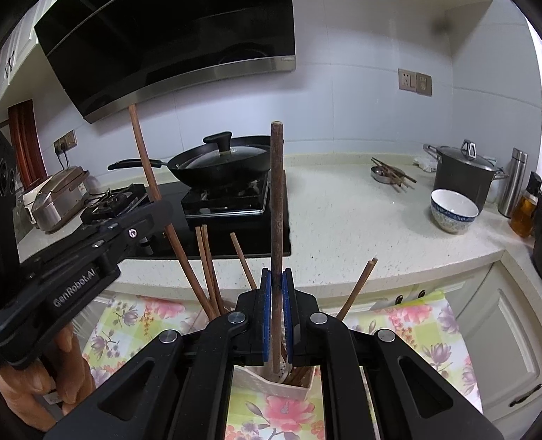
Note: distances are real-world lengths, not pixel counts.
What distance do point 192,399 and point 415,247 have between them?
0.454 meters

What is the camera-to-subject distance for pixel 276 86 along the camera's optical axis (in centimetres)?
68.2

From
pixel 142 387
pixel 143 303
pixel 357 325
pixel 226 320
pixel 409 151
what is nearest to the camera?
pixel 142 387

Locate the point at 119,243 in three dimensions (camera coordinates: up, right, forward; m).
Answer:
(-0.012, -0.079, 0.093)

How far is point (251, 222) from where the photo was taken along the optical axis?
0.497 metres

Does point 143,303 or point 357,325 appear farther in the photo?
point 143,303

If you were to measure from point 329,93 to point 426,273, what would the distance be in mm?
680

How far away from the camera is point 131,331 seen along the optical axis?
359mm

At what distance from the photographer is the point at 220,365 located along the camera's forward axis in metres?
0.055

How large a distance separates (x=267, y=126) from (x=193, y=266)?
59.3 centimetres

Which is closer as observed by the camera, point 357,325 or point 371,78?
point 357,325

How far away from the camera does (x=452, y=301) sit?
0.393 metres

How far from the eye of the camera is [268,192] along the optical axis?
1.906ft

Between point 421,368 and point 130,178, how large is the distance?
3.733ft

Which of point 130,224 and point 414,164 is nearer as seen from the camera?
point 130,224

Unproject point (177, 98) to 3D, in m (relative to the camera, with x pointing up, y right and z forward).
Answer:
(0.479, -0.368, 0.701)

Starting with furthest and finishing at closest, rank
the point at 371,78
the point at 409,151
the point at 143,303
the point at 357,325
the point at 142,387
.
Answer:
the point at 409,151, the point at 371,78, the point at 143,303, the point at 357,325, the point at 142,387

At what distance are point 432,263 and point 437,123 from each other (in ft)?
2.500

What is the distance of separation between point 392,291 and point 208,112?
2.711 feet

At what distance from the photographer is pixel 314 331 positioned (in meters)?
0.073

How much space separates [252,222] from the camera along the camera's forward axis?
49.7cm

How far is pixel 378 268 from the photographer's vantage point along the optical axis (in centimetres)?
33.8

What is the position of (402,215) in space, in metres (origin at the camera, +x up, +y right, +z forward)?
(0.012, 0.327, 0.468)
